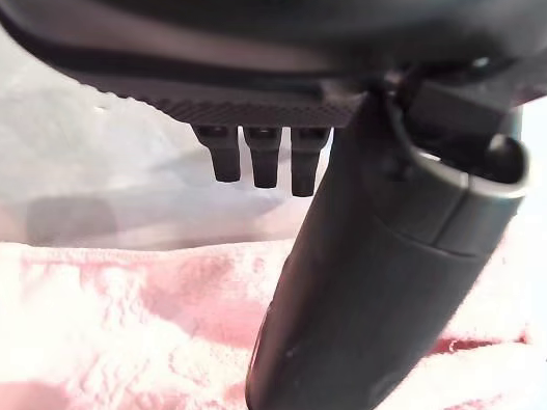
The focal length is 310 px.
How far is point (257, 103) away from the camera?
0.06 metres

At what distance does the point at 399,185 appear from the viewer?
5.2cm

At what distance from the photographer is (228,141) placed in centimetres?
14.7

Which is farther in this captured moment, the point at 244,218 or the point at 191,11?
the point at 244,218

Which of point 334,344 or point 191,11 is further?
point 334,344

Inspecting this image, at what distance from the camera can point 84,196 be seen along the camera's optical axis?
19.8cm

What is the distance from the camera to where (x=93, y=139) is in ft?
0.63

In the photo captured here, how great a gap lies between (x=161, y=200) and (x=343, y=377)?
159mm

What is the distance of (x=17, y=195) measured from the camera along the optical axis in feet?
0.64

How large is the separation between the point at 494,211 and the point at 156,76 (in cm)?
6.0

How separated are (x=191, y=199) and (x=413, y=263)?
165 millimetres

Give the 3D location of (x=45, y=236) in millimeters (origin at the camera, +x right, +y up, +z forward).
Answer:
(-137, -19, 198)

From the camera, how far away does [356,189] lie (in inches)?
2.31

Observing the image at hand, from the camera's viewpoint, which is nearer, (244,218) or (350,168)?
(350,168)

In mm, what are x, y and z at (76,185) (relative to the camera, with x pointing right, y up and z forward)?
(-118, 12, 197)

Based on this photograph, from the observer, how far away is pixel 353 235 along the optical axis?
0.198 feet

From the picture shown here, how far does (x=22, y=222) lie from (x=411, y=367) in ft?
0.73

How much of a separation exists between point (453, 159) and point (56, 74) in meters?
0.21

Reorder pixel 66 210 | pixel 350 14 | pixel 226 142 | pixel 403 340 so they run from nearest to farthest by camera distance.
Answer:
pixel 350 14 < pixel 403 340 < pixel 226 142 < pixel 66 210

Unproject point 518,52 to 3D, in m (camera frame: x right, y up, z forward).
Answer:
(0.037, 0.023, 0.046)

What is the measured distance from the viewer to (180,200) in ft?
0.66

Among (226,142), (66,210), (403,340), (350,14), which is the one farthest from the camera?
(66,210)
